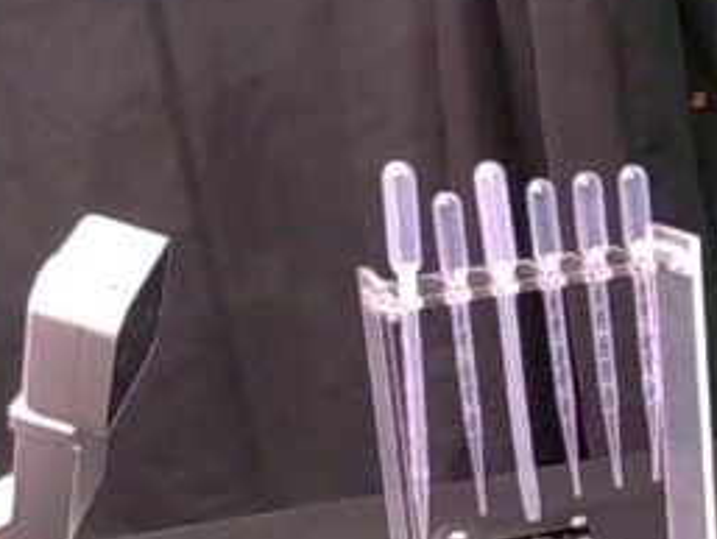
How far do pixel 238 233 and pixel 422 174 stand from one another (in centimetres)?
23.2

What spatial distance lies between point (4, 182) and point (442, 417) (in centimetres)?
56.8

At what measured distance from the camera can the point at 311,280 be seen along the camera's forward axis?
1.22 metres

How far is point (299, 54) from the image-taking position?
116.5 centimetres

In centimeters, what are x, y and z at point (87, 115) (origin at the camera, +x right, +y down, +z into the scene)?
(-29.2, -16.6, 118.9)

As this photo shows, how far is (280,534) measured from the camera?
693 mm

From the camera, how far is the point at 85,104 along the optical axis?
118.7cm

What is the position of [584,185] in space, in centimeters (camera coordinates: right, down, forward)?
(10.7, -4.0, 51.9)

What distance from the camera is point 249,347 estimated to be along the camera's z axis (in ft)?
4.07

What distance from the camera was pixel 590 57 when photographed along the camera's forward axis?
829 mm

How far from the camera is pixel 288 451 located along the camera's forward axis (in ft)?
4.16

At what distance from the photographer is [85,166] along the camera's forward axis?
47.31 inches

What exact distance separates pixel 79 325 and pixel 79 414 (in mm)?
29

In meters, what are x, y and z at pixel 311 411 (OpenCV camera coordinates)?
(-0.053, 0.161, 1.255)

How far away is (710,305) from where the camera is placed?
1123 mm

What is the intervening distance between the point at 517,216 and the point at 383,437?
487mm

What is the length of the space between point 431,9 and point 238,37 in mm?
228
